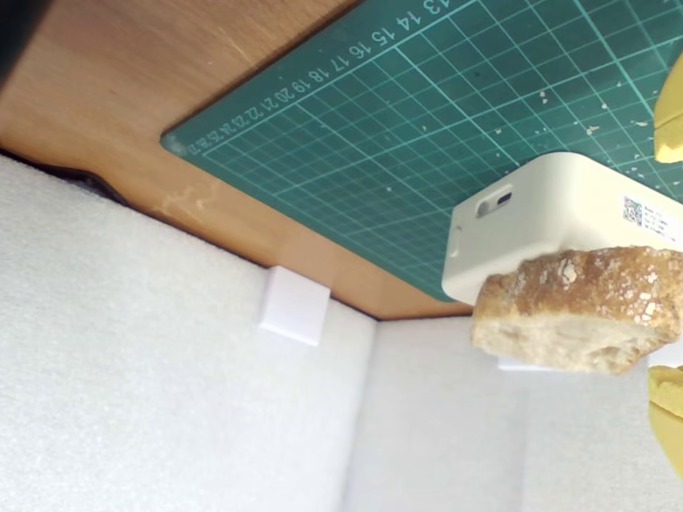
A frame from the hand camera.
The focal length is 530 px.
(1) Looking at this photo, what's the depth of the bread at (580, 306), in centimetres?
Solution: 23.1 centimetres
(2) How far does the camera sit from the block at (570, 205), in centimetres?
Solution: 26.5 centimetres
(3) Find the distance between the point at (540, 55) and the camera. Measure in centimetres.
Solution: 23.0 centimetres
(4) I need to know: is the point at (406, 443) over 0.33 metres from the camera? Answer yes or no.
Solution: yes
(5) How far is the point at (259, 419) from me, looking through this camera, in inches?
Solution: 20.8 inches
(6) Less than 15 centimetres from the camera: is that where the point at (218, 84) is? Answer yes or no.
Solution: no
